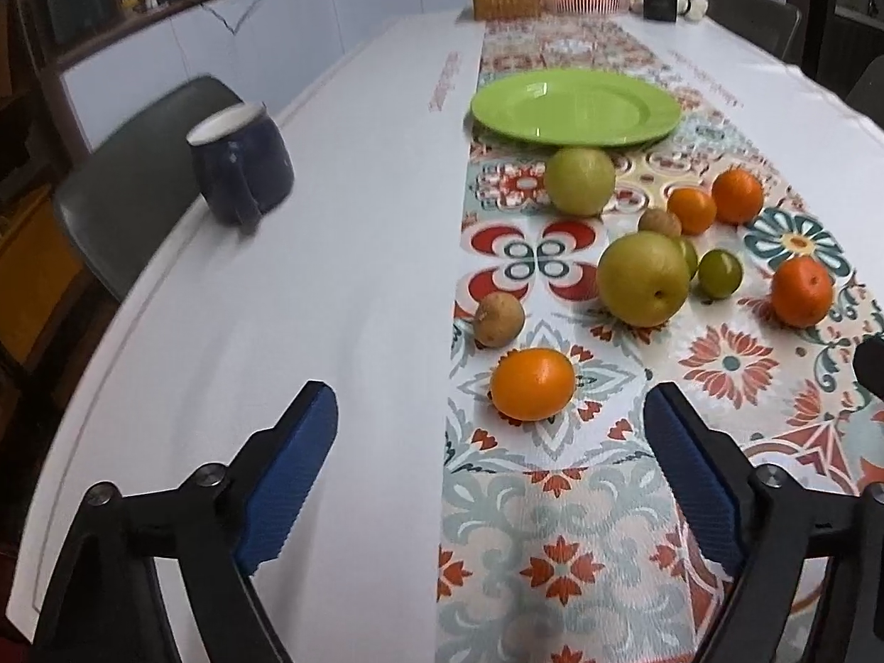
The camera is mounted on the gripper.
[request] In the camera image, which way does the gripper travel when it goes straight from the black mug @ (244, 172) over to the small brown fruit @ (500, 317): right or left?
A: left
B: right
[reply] B
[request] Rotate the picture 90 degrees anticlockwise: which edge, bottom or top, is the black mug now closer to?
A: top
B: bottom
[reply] B
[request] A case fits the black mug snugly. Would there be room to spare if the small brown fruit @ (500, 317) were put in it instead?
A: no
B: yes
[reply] B
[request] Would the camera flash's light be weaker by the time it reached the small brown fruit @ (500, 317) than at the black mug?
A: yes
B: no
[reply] B
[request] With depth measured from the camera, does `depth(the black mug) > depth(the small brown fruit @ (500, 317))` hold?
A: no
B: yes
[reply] B
